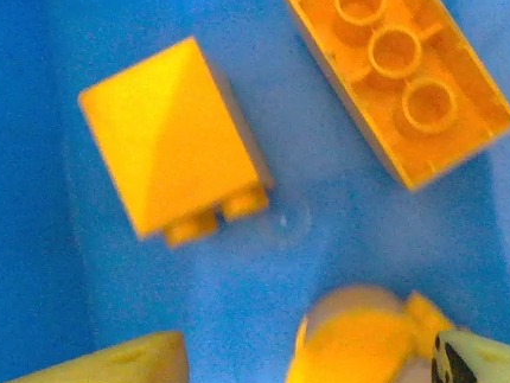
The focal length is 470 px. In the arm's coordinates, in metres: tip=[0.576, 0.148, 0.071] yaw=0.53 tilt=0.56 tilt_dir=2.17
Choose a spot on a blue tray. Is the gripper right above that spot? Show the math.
Blue tray: at (284, 217)
Where the gripper would land: (311, 340)
Error right in the image ≈ -0.009 m
Error up in the image ≈ 0.028 m
Image right, in the arm's axes = (cos(yaw), sin(yaw)) = (cos(0.53), sin(0.53)) = (0.863, 0.506)
Image up, in the arm's axes = (-sin(yaw), cos(yaw)) = (-0.506, 0.863)
Move = error right × image right + error up × image up = -0.009 × (0.863, 0.506) + 0.028 × (-0.506, 0.863) = (-0.022, 0.020) m
Target = tip + move = (0.576, 0.148) + (-0.022, 0.020) = (0.554, 0.168) m
Length of the move = √((-0.022)² + 0.020²) = 0.030 m
Lined up (within 0.02 m)? 0.030 ≥ 0.02, so no
